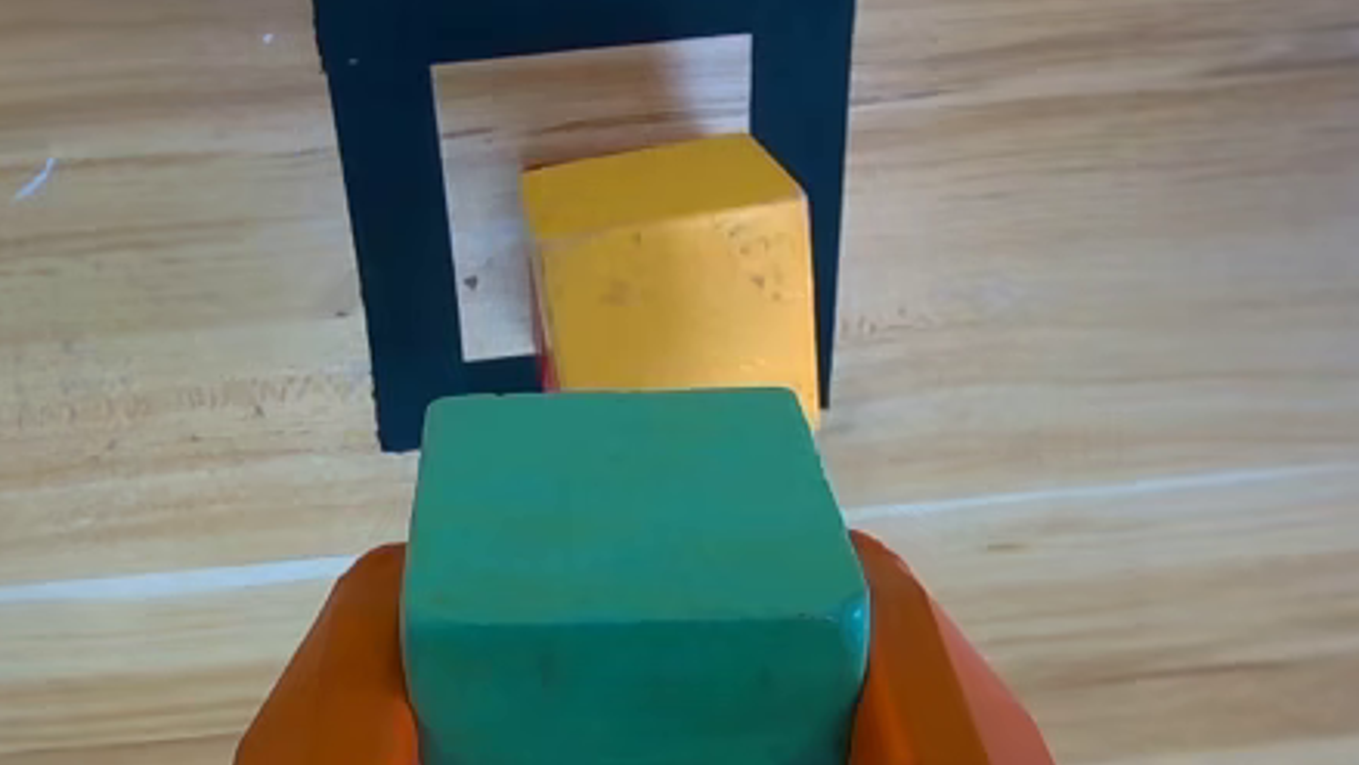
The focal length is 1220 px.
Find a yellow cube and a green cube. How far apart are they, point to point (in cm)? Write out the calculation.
Yellow cube: pixel (673, 277), depth ≈ 17.5 cm
Green cube: pixel (626, 608), depth ≈ 10.5 cm
Offset across the image ≈ 4.4 cm
Depth offset = 17.5 - 10.5 = 7.0 cm
Distance = √(offset across the image² + depth offset²) = √(4.4² + 7.0²) = 8.3 cm
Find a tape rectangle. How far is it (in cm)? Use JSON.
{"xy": [379, 168], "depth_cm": 24.3}
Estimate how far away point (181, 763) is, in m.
0.319
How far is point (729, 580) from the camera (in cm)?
10.7
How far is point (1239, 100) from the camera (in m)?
0.247
